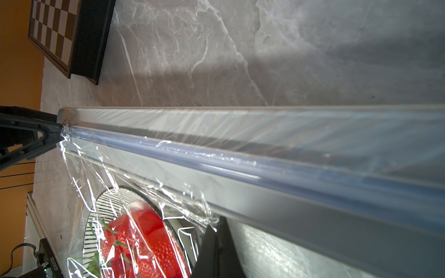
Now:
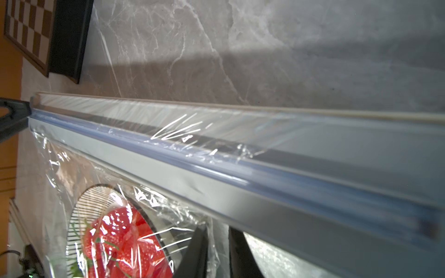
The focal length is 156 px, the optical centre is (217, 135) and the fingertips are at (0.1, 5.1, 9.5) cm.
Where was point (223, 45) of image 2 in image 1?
[248, 49]
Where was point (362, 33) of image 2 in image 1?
[409, 37]
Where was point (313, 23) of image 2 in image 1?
[351, 26]
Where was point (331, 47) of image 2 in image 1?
[371, 52]
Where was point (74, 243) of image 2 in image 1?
[91, 242]
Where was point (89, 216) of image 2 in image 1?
[106, 216]
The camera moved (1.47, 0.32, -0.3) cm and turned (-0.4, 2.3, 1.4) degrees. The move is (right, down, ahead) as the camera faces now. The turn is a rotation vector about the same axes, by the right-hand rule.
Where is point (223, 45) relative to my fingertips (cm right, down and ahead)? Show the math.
In image 1: (248, 49)
Lens distortion: small
Without the rotation = (248, 49) rotated by (0.4, -2.3, -1.4) degrees = (240, 48)
Disparity in x = 240 − 223 = 17 px
Pixels from centre = 240 − 217 = 23 px
Depth = (focal length × move right − pixels from centre × move ahead) ÷ disparity = (156 × 1.47 − 23 × (-0.3)) ÷ 17 = (229.32 − (-6.9)) ÷ 17 = 236.22 ÷ 17 = 13.9 cm
Right of the camera ≈ 0.5 cm
Down from the camera ≈ -7.5 cm
From the fingertips = (right, down, depth) − fingertips = (0.5, -7.5, 13.9) − (0.1, 5.1, 9.5) = (0.4, -12.6, 4.4) cm
If I closed now, would that point be between the fingertips? no
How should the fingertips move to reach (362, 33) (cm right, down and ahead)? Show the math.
In image 1: (409, 37)
Lens distortion: small
Without the rotation = (409, 37) rotated by (0.4, -2.3, -1.4) degrees = (392, 36)
Disparity in x = 392 − 362 = 30 px
Pixels from centre = 392 − 217 = 175 px
Depth = (focal length × move right − pixels from centre × move ahead) ÷ disparity = (156 × 1.47 − 175 × (-0.3)) ÷ 30 = (229.32 − (-52.5)) ÷ 30 = 281.82 ÷ 30 = 9.4 cm
Right of the camera ≈ 8.8 cm
Down from the camera ≈ -5.7 cm
From the fingertips = (right, down, depth) − fingertips = (8.8, -5.7, 9.4) − (0.1, 5.1, 9.5) = (8.7, -10.8, -0.1) cm
If I closed now, would that point be between the fingertips? no
